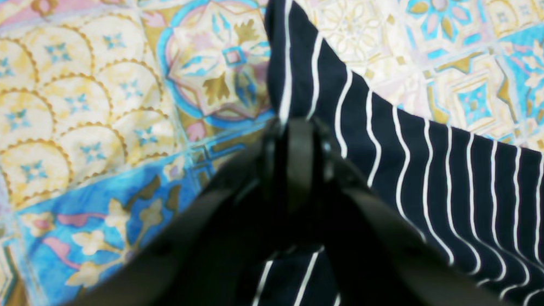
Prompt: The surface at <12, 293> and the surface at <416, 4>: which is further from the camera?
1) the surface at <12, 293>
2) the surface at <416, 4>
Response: 2) the surface at <416, 4>

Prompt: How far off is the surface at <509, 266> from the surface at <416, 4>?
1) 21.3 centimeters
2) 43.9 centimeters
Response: 1) 21.3 centimeters

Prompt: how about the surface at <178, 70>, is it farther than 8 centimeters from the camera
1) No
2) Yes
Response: 2) Yes

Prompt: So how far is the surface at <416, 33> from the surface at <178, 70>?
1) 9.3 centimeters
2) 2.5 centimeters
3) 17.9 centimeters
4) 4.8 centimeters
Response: 3) 17.9 centimeters

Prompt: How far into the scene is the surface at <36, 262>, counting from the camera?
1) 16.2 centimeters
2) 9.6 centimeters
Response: 1) 16.2 centimeters

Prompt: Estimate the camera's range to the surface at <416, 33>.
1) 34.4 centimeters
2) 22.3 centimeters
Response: 2) 22.3 centimeters

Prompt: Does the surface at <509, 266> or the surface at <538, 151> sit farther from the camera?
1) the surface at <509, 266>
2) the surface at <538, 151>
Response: 2) the surface at <538, 151>

